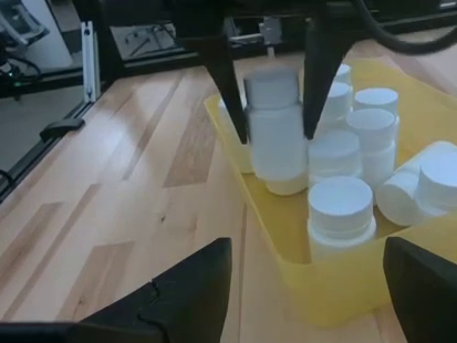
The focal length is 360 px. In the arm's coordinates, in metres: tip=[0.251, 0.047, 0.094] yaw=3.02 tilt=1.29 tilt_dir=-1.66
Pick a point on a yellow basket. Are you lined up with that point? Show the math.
Yellow basket: at (335, 286)
Going straight down, the gripper lands: below the picture
Gap right in the picture ≈ 0.013 m
Gap up in the picture ≈ 0.045 m
Picture right, in the arm's axes = (cos(yaw), sin(yaw)) = (cos(3.02), sin(3.02)) = (-0.993, 0.121)
Picture up, in the arm's axes = (-sin(yaw), cos(yaw)) = (-0.121, -0.993)
Move = gap right × picture right + gap up × picture up = 0.013 × (-0.993, 0.121) + 0.045 × (-0.121, -0.993) = (-0.018, -0.043) m
Target = tip + move = (0.251, 0.047) + (-0.018, -0.043) = (0.233, 0.004) m
Distance to move = √((-0.018)² + (-0.043)²) = 0.047 m
Lined up (within 0.02 m)? 0.047 ≥ 0.02, so no
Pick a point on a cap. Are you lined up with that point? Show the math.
Cap: at (269, 83)
Going straight down, the gripper lands: below the picture
Gap right in the picture ≈ -0.015 m
Gap up in the picture ≈ 0.142 m
Picture right, in the arm's axes = (cos(yaw), sin(yaw)) = (cos(3.02), sin(3.02)) = (-0.993, 0.121)
Picture up, in the arm's axes = (-sin(yaw), cos(yaw)) = (-0.121, -0.993)
Move = gap right × picture right + gap up × picture up = -0.015 × (-0.993, 0.121) + 0.142 × (-0.121, -0.993) = (-0.002, -0.143) m
Target = tip + move = (0.251, 0.047) + (-0.002, -0.143) = (0.249, -0.096) m
Distance to move = √((-0.002)² + (-0.143)²) = 0.143 m
Lined up (within 0.02 m)? 0.143 ≥ 0.02, so no
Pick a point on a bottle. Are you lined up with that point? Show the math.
Bottle: at (274, 110)
Going straight down, the gripper lands: below the picture
Gap right in the picture ≈ -0.014 m
Gap up in the picture ≈ 0.137 m
Picture right, in the arm's axes = (cos(yaw), sin(yaw)) = (cos(3.02), sin(3.02)) = (-0.993, 0.121)
Picture up, in the arm's axes = (-sin(yaw), cos(yaw)) = (-0.121, -0.993)
Move = gap right × picture right + gap up × picture up = -0.014 × (-0.993, 0.121) + 0.137 × (-0.121, -0.993) = (-0.003, -0.138) m
Target = tip + move = (0.251, 0.047) + (-0.003, -0.138) = (0.248, -0.091) m
Distance to move = √((-0.003)² + (-0.138)²) = 0.138 m
Lined up (within 0.02 m)? 0.138 ≥ 0.02, so no
